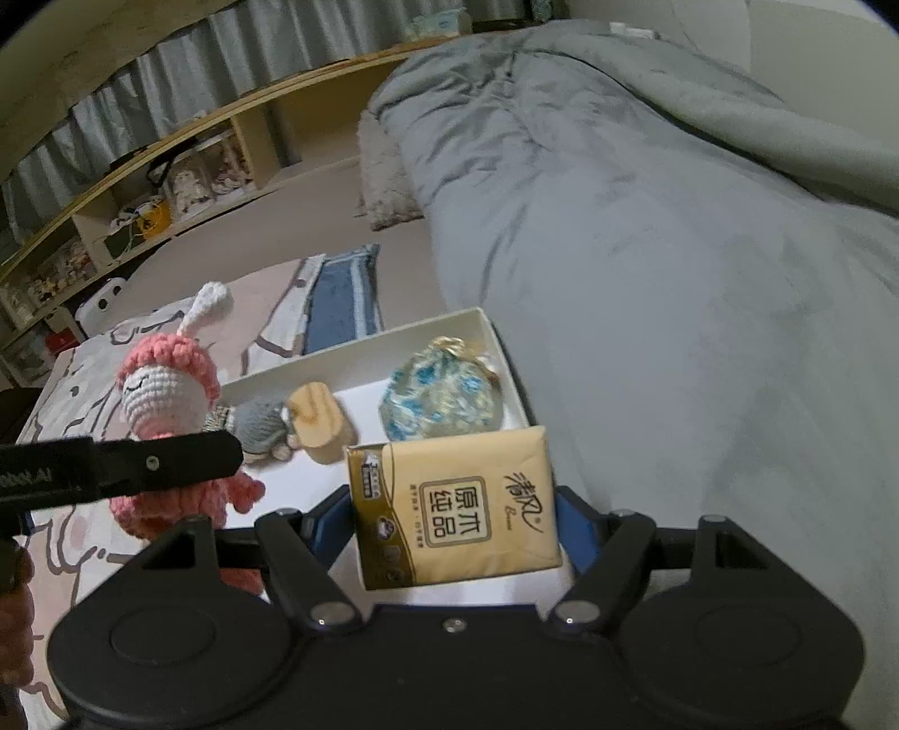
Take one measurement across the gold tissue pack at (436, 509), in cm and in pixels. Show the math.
True size ≈ 6.0 cm
Opposite edges: (355, 519), (553, 496)
Size in the image = √((553 − 355)² + (519 − 496)²) = 199 px
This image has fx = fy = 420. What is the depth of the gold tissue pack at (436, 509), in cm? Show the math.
Distance = focal length × true size / size in the image = 420 × 6.0 / 199 = 12.7 cm
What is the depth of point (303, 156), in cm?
116.7
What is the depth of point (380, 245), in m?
0.672
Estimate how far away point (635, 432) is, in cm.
18.6
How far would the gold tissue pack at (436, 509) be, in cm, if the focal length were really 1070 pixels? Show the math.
Distance = focal length × true size / size in the image = 1070 × 6.0 / 199 = 32.3 cm
